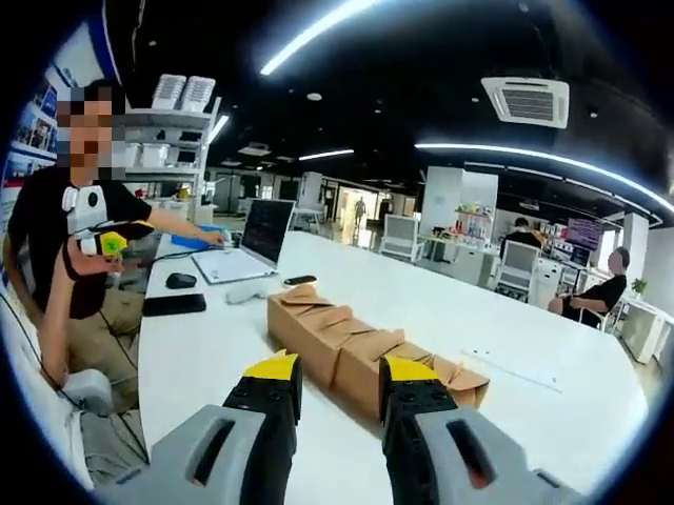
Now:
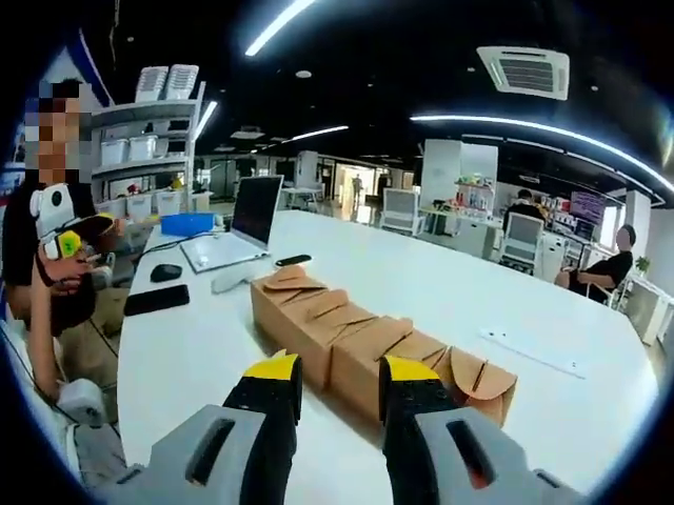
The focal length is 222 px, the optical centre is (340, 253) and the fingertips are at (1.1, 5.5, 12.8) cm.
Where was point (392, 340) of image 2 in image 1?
[388, 346]
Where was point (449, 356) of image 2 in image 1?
[432, 361]
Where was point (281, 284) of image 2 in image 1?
[296, 300]
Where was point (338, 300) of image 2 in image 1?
[344, 314]
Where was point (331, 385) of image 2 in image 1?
[335, 384]
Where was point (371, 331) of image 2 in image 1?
[371, 340]
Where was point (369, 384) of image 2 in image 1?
[371, 384]
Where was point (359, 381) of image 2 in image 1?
[363, 381]
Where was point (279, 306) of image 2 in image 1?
[296, 317]
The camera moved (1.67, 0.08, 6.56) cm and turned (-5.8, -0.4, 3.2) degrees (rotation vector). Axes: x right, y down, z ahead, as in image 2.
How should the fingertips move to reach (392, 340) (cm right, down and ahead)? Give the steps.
In image 1: (388, 346)
Lens distortion: too large to triangulate
Depth ≈ 22.1 cm
Right of the camera ≈ 5.6 cm
Down from the camera ≈ 9.3 cm
Offset = (right, down, depth) − fingertips = (5.6, 9.3, 22.1) − (1.1, 5.5, 12.8) = (4.5, 3.8, 9.3) cm
Between the fingers? no
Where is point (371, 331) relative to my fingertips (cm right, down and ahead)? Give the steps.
In image 1: (371, 340)
Lens distortion: too large to triangulate
Depth ≈ 23.2 cm
Right of the camera ≈ 3.3 cm
Down from the camera ≈ 8.6 cm
Offset = (right, down, depth) − fingertips = (3.3, 8.6, 23.2) − (1.1, 5.5, 12.8) = (2.2, 3.1, 10.4) cm
Between the fingers? no
